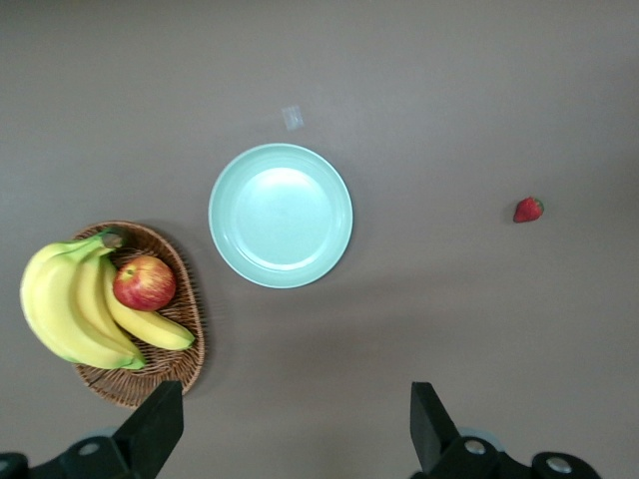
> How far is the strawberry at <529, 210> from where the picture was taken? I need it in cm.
50.6 cm
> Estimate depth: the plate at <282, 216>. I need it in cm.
54.7 cm
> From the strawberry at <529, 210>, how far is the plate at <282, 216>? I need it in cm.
33.2 cm
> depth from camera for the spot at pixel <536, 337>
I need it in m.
0.554 m
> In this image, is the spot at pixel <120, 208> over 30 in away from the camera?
nope
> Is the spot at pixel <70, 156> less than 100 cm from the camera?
yep
